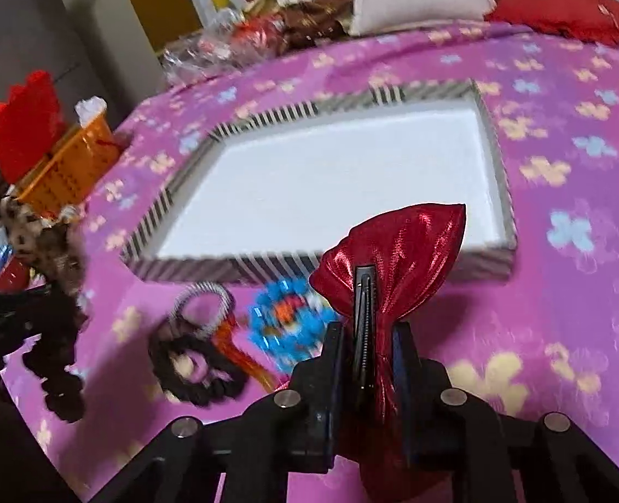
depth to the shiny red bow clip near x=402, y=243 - 119mm.
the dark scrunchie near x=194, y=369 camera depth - 218mm.
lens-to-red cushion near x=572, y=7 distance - 377mm.
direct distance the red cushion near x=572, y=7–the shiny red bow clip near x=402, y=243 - 717mm.
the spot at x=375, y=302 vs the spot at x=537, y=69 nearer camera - The spot at x=375, y=302.
